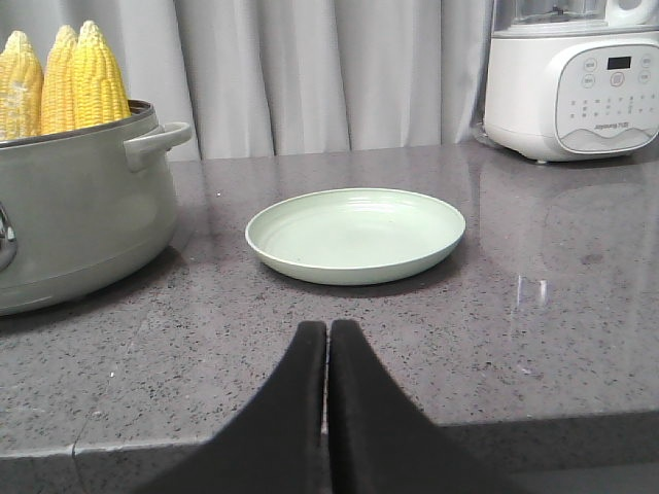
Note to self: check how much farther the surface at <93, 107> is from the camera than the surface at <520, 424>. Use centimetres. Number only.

18.3

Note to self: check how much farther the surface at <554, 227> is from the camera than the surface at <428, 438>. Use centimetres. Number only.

43.2

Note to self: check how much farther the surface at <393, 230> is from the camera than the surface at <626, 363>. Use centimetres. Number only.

19.3

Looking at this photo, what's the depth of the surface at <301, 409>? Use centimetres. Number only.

8.1

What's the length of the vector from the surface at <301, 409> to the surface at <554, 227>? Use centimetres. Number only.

48.1

